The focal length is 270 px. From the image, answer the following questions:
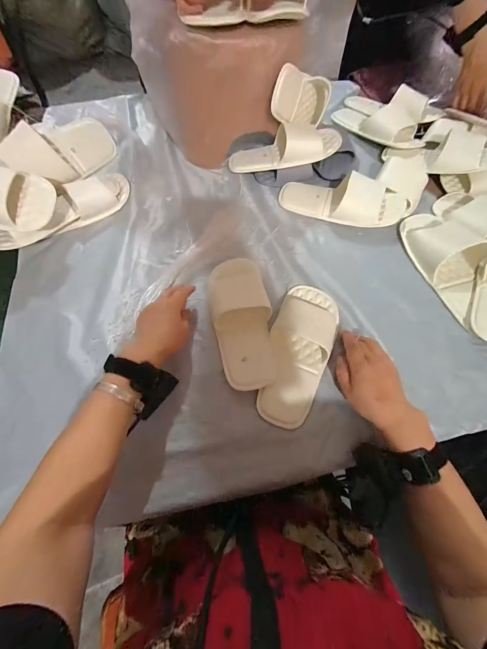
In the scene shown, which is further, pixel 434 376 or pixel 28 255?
pixel 28 255

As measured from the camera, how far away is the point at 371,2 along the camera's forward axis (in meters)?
0.851

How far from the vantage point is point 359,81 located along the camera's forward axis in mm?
856

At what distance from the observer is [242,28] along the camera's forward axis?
0.449 m

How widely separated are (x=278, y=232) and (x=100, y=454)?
463 millimetres

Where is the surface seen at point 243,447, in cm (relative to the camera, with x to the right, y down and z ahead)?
(0.0, 17.6, 38.5)

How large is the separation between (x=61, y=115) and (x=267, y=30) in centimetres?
56.4

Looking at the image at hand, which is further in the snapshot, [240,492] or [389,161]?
[389,161]

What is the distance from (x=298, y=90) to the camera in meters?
0.530

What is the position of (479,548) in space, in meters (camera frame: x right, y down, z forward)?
(0.243, 0.231, 0.277)

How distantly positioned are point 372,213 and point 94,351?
0.563 meters

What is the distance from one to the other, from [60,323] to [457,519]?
1.979ft

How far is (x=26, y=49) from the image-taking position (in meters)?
1.631

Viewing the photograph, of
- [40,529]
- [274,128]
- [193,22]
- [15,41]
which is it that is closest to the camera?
[40,529]

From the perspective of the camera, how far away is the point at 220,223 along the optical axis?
0.537 m

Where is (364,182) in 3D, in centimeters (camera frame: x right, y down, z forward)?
(23.1, -27.0, 51.1)

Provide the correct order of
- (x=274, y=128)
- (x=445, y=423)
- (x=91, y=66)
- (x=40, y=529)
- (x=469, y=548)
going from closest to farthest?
(x=40, y=529) → (x=469, y=548) → (x=445, y=423) → (x=274, y=128) → (x=91, y=66)

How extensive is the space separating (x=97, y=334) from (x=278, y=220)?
1.317 ft

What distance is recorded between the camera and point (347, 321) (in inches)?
18.44

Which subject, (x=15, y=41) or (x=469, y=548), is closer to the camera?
(x=469, y=548)

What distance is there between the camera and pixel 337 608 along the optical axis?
21.6 cm

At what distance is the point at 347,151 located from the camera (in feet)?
2.005

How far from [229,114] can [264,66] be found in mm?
95
